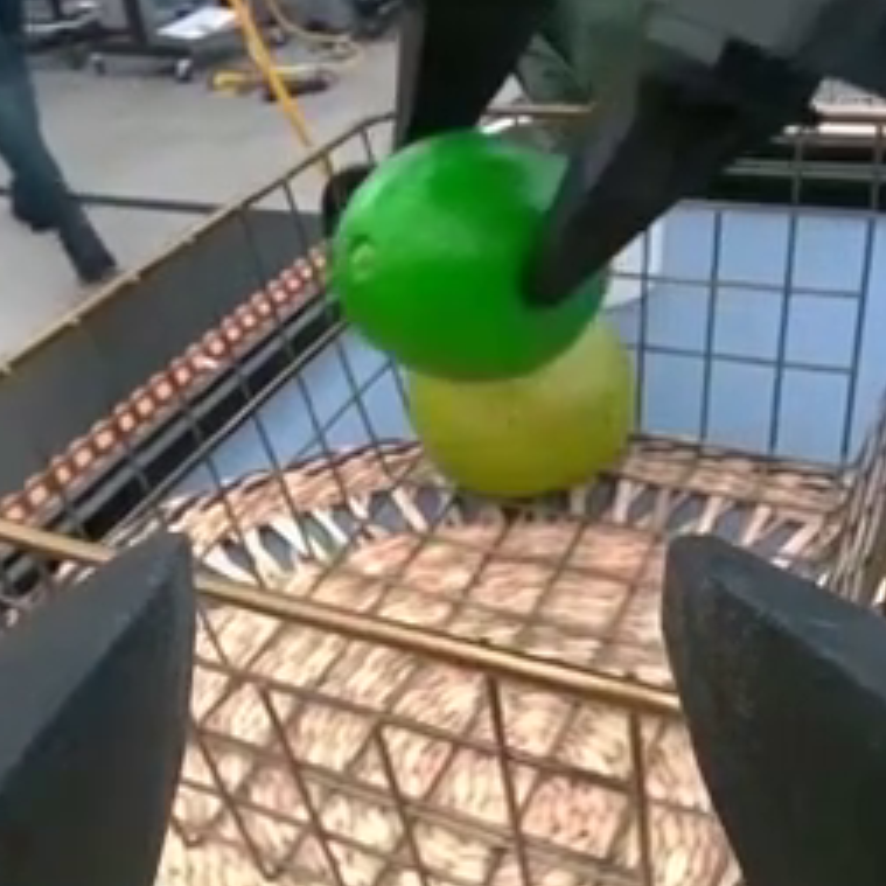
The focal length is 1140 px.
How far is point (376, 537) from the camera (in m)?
0.419
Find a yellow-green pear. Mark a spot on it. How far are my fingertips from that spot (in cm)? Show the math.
Where the fingertips would meet: at (426, 602), depth ≈ 11.0 cm
Yellow-green pear: at (551, 428), depth ≈ 39.3 cm
Forward = object depth - fingertip depth = 39.3 - 11.0 = 28.3 cm
Right of the fingertips ≈ 6.9 cm
Down from the fingertips ≈ -1.0 cm
Straight-line distance = sqrt(forward^2 + right^2 + down^2) = sqrt(28.3^2 + 6.9^2 + (-1.0)^2) = 29.1 cm
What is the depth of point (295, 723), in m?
0.348
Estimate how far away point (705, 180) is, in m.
0.280
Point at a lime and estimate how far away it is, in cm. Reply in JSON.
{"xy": [457, 253], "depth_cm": 29.2}
